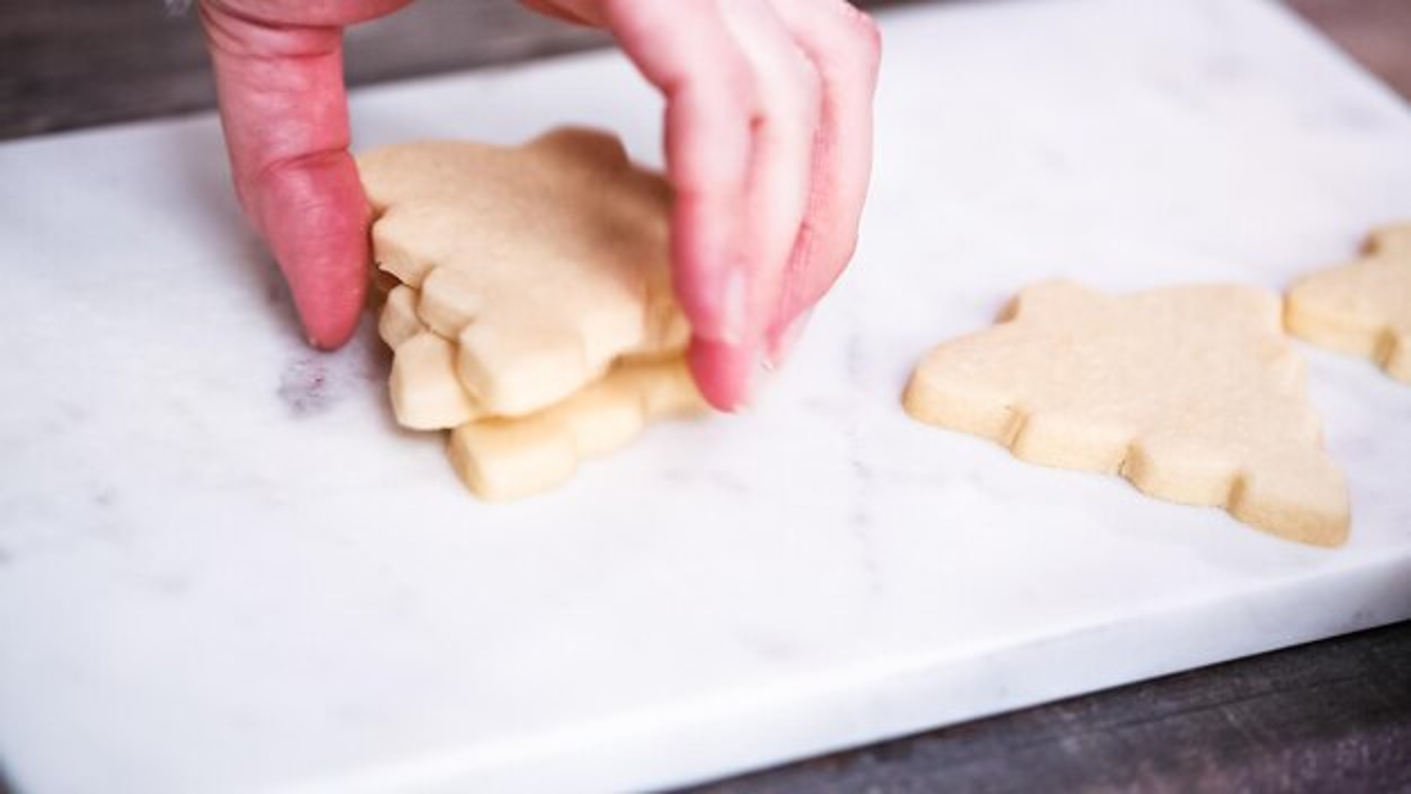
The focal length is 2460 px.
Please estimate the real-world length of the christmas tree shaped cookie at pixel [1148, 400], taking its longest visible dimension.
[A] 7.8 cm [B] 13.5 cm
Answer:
[A]
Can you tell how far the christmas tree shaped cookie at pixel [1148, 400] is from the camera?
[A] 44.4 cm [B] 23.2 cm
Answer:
[A]
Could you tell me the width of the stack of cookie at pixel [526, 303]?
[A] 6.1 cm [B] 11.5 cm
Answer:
[A]
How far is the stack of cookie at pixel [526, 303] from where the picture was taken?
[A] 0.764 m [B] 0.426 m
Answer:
[B]
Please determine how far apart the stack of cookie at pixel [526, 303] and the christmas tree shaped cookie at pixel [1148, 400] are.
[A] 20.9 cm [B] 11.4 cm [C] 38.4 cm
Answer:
[B]
